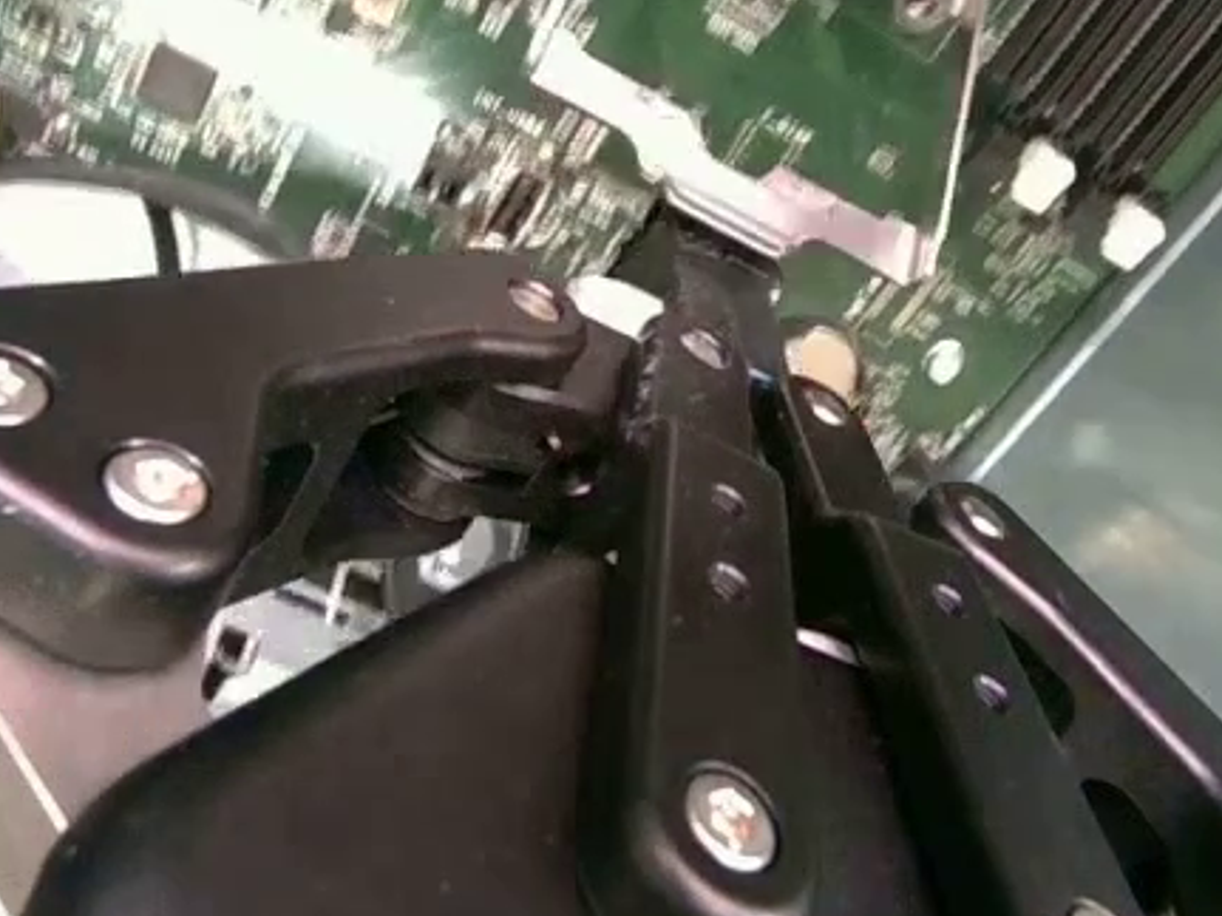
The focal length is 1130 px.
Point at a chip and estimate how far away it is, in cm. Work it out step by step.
Position in the image: (177, 83)
Endpoints: (143, 68), (209, 101)
Apparent size = √((209 - 143)² + (101 - 68)²) = 74 px
Actual size ≈ 1.2 cm
Depth = focal length · actual size / apparent size = 1130 · 1.2 / 74 = 18.3 cm
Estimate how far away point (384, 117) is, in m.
0.192
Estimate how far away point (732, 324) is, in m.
0.140
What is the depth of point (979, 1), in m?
0.184
